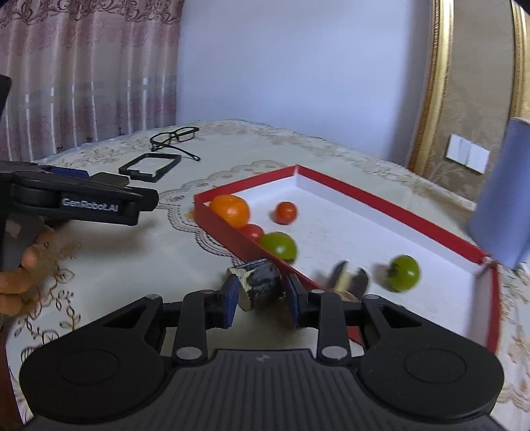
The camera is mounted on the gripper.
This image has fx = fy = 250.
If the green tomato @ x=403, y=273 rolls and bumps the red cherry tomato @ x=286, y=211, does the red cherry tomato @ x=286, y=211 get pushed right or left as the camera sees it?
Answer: Left.
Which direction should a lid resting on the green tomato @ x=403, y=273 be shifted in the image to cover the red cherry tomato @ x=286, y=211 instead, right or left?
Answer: Left.
